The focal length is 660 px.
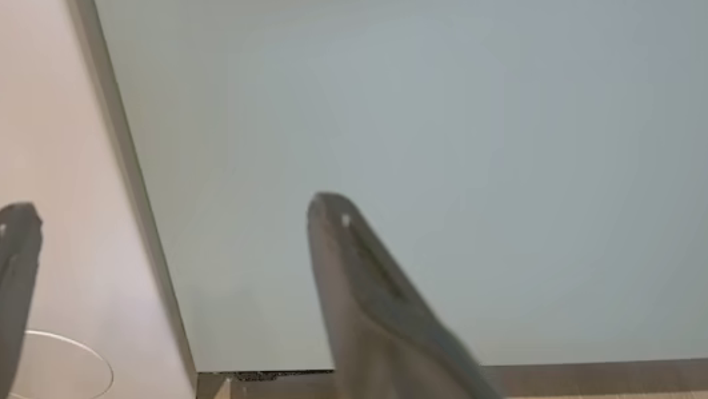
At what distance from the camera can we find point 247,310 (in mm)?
430

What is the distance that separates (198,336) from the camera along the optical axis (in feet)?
1.471

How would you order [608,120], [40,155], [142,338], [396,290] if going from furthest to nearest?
1. [142,338]
2. [608,120]
3. [40,155]
4. [396,290]

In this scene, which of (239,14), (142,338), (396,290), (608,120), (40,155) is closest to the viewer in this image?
(396,290)

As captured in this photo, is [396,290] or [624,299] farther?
[624,299]

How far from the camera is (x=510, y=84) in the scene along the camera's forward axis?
12.62 inches

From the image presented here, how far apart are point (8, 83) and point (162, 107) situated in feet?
0.249

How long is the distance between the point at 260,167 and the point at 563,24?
15.2cm

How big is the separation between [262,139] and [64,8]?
0.381ft

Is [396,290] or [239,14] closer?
[396,290]

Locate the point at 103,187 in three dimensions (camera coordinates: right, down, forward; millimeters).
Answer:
(-135, -5, 339)

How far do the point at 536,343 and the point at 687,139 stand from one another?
18.2 centimetres

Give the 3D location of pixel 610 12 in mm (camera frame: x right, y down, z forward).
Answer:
(104, -79, 300)

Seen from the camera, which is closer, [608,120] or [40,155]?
[40,155]

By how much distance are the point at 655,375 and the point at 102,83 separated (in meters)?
0.502

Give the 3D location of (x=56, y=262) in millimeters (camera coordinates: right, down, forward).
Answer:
(-182, 42, 380)

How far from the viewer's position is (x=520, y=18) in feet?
0.969

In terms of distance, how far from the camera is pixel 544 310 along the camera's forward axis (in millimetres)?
456

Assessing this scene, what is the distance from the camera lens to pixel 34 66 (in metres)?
0.277

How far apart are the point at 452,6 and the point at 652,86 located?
0.106 metres

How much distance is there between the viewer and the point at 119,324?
0.433 m

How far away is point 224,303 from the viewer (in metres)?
0.424

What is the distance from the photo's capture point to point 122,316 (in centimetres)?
42.6
